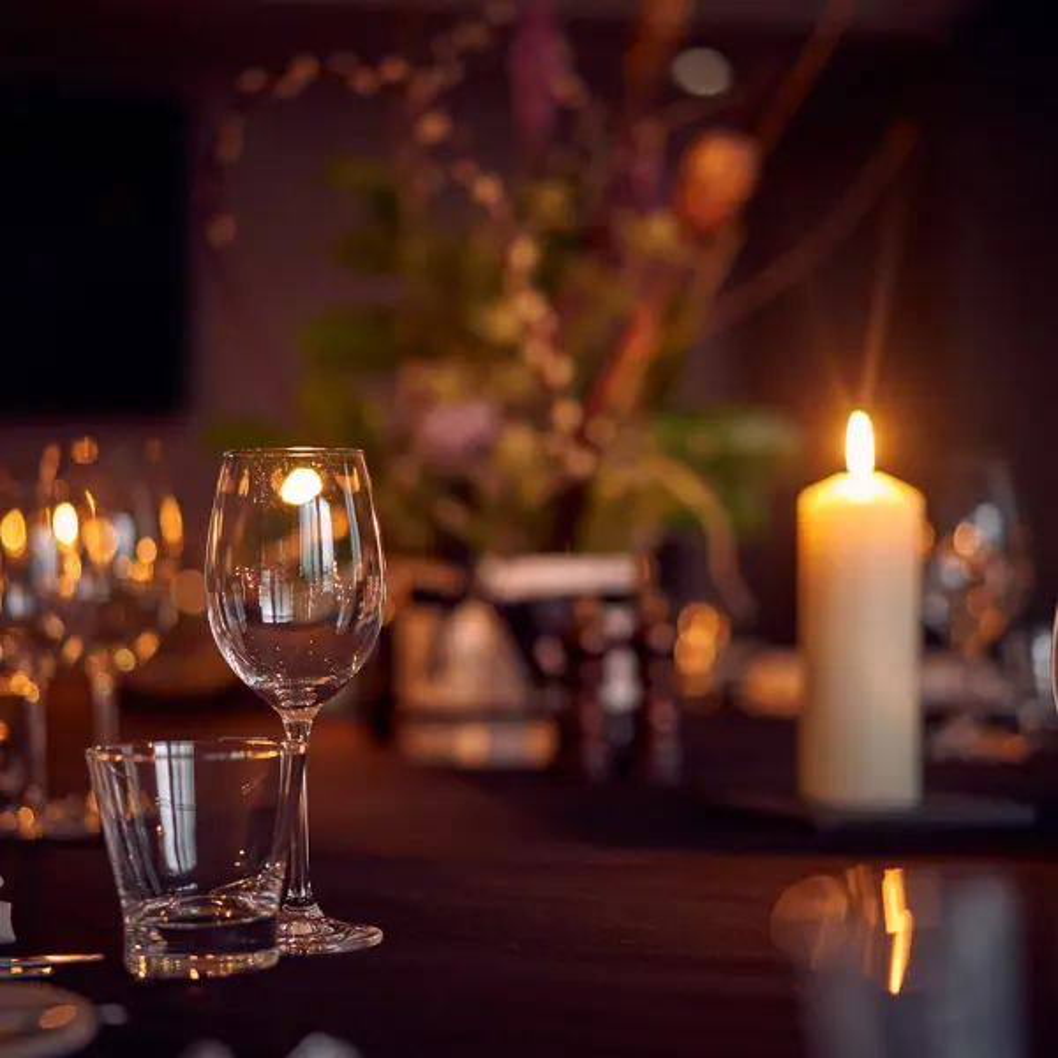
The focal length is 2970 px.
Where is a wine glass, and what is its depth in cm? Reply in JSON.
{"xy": [298, 614], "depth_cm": 129.3}
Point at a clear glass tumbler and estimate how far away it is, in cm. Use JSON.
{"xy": [198, 850], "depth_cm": 118.9}
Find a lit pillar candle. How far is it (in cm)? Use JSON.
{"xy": [861, 633], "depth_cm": 157.1}
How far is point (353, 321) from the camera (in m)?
2.27
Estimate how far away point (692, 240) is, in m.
2.16
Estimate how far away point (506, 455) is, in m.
2.07
